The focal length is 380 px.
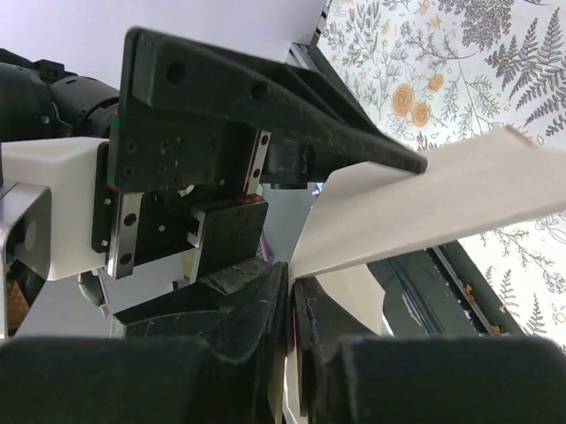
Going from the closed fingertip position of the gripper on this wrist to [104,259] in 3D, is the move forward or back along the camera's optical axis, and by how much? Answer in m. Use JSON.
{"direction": "forward", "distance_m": 0.023}

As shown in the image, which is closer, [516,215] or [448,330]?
[516,215]

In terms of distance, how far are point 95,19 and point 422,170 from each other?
2.127 feet

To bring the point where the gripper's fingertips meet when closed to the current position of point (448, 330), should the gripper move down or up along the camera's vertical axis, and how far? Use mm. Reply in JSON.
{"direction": "down", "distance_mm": 112}

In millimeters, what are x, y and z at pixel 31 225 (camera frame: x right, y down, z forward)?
(-82, 5, 126)

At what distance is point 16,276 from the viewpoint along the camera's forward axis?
123mm

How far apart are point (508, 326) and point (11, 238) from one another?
15.56 inches

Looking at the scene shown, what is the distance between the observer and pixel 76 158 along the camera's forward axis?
143mm

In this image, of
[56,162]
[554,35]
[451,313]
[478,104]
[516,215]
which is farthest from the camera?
[451,313]

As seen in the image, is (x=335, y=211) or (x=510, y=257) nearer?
(x=335, y=211)

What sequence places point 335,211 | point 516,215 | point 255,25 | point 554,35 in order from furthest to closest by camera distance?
1. point 255,25
2. point 554,35
3. point 335,211
4. point 516,215

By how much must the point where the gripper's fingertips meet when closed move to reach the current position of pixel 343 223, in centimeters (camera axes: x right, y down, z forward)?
(2.1, -1.6, 0.5)

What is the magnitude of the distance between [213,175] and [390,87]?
39.1 cm

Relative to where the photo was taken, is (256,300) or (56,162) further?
(56,162)

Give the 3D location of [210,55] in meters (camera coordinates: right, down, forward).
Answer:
(-0.025, -0.054, 0.133)

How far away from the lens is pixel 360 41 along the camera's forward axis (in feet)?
1.826

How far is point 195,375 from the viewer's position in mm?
38

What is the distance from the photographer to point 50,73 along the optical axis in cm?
24.5

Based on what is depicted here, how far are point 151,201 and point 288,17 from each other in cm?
65.5

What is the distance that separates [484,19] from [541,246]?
225 mm

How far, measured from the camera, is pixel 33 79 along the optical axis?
188 millimetres

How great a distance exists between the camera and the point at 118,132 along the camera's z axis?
0.139m

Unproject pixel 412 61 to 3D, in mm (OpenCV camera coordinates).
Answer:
(158, -184, 461)

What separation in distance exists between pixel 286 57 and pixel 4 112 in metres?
0.685

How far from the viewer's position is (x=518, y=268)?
13.47 inches

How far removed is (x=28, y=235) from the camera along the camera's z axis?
12.6 centimetres

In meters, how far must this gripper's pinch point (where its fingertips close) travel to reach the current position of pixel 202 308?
0.052
